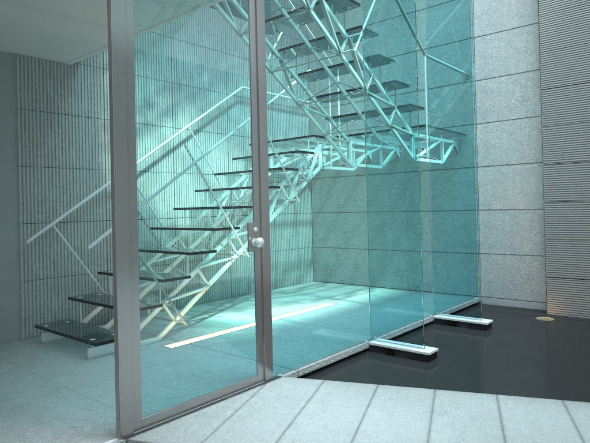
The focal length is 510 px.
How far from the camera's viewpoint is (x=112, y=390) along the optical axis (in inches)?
98.9

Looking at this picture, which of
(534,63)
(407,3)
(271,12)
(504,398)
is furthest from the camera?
(534,63)

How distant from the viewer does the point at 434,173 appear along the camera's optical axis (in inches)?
159

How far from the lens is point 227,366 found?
7.88 feet

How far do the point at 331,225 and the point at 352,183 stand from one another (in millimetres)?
352

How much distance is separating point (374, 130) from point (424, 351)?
4.59 ft

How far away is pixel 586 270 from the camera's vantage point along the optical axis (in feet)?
13.3

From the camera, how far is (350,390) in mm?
2423

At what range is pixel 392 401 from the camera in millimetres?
2276

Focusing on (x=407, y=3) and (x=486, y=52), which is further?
(x=486, y=52)

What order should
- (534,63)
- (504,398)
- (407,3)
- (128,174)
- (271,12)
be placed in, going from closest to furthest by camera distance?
(128,174) < (504,398) < (271,12) < (407,3) < (534,63)

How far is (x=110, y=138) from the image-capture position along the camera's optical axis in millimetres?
1983

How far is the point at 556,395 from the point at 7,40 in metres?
3.79

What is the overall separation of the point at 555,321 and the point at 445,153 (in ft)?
5.13

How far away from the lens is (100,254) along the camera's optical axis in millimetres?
4028

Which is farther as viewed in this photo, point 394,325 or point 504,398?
point 394,325

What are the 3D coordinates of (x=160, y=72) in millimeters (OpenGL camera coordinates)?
(-567, 553, -2152)

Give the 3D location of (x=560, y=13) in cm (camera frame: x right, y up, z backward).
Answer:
(215, 154, -414)

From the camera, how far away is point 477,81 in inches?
188

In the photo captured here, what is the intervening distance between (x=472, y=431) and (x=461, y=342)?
1536 millimetres

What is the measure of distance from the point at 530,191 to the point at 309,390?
3.02 metres

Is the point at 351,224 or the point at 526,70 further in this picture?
the point at 526,70

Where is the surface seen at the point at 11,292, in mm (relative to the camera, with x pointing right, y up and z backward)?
(-1960, -614, -3528)
